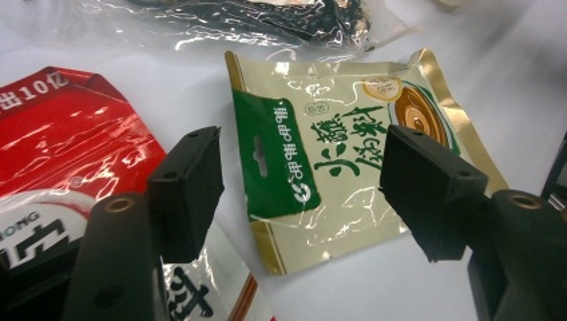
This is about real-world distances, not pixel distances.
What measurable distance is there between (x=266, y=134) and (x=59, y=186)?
0.10 meters

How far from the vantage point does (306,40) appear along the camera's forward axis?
20.9cm

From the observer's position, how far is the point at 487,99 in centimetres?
26.4

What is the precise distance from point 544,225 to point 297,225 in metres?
0.12

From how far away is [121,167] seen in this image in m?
0.14

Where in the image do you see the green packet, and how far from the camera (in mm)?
(321,154), 190 mm

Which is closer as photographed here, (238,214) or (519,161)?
(238,214)

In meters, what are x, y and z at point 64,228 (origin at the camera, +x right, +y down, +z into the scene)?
(-0.095, 0.029, 0.125)

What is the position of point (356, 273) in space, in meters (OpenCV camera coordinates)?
(0.042, 0.064, 0.165)

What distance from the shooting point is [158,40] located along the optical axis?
0.614 ft

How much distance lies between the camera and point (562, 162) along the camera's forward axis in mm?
251

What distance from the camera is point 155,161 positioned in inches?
5.60

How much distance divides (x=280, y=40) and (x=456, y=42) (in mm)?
199

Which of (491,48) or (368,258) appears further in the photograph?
(491,48)

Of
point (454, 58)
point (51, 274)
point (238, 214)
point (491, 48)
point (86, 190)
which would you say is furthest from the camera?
point (491, 48)

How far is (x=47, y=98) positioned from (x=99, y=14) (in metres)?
0.08

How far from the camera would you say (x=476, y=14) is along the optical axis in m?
0.32

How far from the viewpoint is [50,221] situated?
124mm
